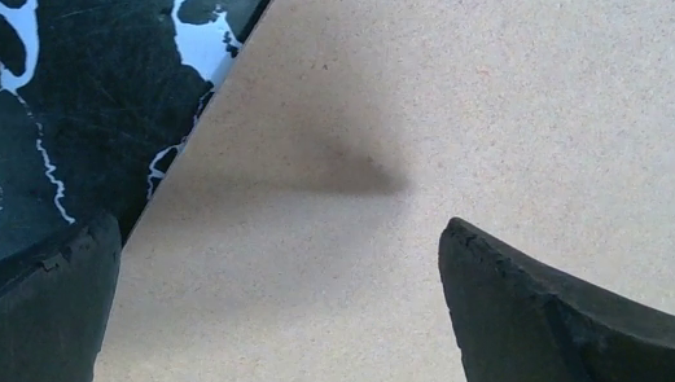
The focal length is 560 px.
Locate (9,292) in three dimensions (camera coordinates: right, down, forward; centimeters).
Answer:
(-5.3, 1.7, 8.7)

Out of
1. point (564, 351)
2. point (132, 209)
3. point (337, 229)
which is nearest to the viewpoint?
point (564, 351)

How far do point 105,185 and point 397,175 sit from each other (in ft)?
0.263

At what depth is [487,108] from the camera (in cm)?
16.1

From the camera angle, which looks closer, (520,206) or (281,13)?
(281,13)

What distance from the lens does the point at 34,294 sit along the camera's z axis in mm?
95

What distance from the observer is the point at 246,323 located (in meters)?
0.174

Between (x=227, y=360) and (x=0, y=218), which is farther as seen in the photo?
(x=227, y=360)

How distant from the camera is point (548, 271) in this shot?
108 mm

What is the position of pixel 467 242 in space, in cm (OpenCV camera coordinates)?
(2.9, 1.2, 13.1)

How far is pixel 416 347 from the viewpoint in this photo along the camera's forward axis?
0.200 metres

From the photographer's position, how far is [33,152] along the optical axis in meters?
0.130

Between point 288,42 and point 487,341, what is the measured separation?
81 mm

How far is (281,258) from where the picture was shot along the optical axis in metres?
0.166

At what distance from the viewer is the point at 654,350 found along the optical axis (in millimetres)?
68

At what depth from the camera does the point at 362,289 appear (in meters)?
0.180

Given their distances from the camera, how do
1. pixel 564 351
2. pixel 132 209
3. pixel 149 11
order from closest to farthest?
pixel 564 351
pixel 149 11
pixel 132 209

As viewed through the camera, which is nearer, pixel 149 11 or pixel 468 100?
pixel 149 11

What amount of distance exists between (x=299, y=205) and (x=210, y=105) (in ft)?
0.130

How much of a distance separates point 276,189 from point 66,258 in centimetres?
6.0

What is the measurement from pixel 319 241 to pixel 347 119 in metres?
0.039

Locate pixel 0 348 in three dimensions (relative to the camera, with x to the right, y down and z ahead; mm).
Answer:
(-52, 25, 84)

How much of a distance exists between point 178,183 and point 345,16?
0.199 ft
